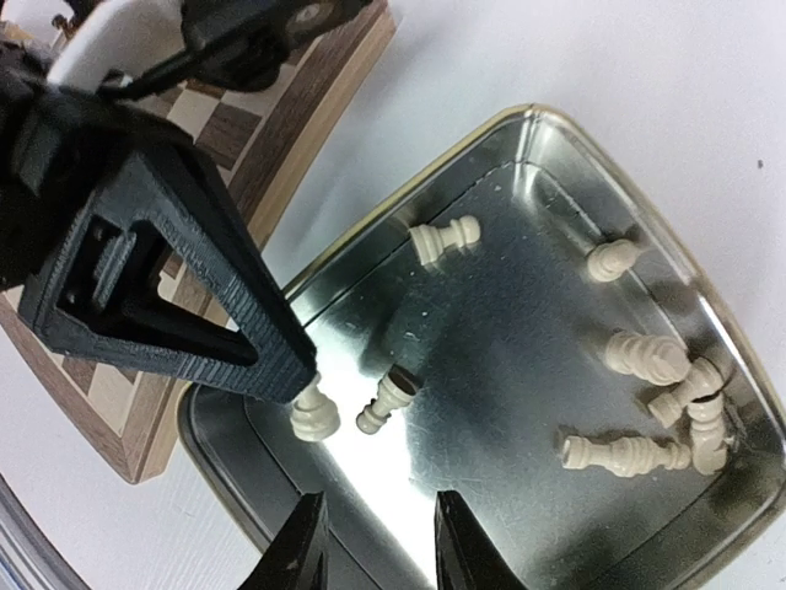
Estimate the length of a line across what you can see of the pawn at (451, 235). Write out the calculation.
Physical span ~ 2.9 cm
Endpoints: (415, 248), (479, 226)
Span in pixels = sqrt((479 - 415)**2 + (248 - 226)**2) = 68 px
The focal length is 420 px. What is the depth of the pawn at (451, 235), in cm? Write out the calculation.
Depth = focal length * physical span / span in pixels = 420 * 2.9 / 68 = 17.9 cm
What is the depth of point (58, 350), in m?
0.10
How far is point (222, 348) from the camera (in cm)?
11.5
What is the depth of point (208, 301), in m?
0.18
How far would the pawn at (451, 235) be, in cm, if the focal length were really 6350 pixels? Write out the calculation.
Depth = focal length * physical span / span in pixels = 6350 * 2.9 / 68 = 270.8 cm
